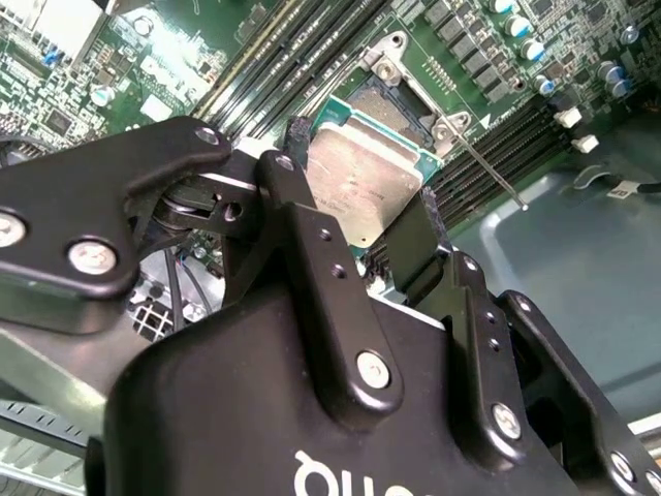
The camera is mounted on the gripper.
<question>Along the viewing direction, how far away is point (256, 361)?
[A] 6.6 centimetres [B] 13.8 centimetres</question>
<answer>A</answer>
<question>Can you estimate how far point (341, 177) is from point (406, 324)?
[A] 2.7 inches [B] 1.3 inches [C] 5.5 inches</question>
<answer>A</answer>
